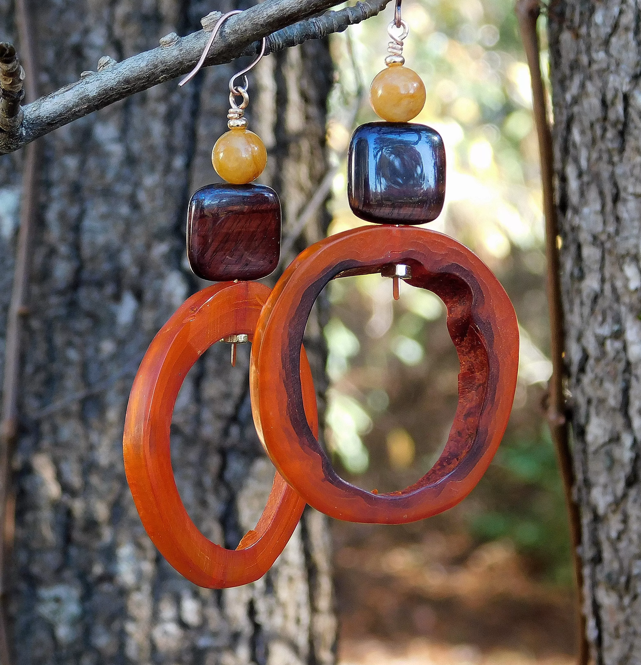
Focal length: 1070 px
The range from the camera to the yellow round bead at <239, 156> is 16 centimeters.
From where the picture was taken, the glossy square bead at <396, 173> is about 15 centimeters away.
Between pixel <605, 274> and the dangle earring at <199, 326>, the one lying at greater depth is pixel <605, 274>.
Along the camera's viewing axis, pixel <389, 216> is 15 centimeters out.
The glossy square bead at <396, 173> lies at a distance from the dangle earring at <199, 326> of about 4 centimeters.
